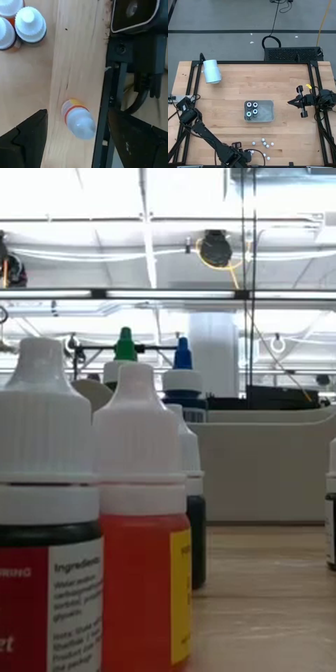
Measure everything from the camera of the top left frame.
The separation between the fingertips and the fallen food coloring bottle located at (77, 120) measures 0.018 m.
